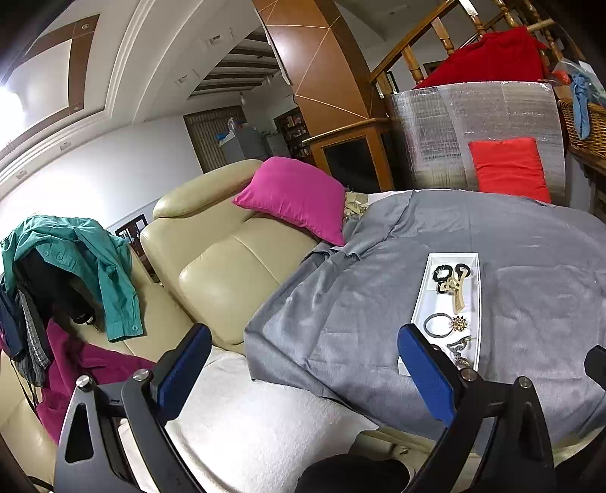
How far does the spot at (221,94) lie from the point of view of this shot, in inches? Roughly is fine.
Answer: 150 inches
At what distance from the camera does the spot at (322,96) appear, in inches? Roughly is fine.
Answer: 41 inches
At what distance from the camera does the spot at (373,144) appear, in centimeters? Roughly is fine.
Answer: 104 centimeters
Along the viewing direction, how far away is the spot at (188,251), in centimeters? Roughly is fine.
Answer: 73 centimeters
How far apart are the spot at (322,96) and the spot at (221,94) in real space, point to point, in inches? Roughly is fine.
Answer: 167 inches
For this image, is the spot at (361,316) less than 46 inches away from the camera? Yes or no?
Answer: yes
